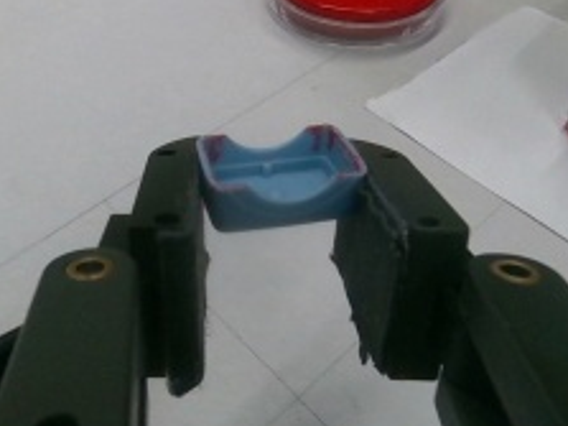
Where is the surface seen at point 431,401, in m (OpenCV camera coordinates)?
(0.038, 0.050, 0.146)

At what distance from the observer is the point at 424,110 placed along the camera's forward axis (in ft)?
0.716

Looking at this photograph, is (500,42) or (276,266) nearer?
(276,266)

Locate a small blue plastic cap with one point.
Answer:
(281,174)

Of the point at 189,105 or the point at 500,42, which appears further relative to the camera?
the point at 500,42

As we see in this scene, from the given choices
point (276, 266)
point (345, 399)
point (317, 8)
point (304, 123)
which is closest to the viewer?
point (345, 399)

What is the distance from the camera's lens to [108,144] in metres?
0.201

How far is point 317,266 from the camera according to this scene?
0.171 m

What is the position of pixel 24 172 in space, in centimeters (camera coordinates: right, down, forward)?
(-9.3, -1.5, 19.0)

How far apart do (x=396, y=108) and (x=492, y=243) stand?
67 millimetres

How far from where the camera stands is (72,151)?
197 millimetres

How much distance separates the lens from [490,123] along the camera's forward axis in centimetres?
21.5

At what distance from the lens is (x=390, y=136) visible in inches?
8.23

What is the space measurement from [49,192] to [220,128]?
0.216ft

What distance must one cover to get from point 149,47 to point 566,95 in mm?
170

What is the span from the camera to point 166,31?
0.805 feet

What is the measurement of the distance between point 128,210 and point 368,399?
0.315ft

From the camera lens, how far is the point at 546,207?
7.49 inches
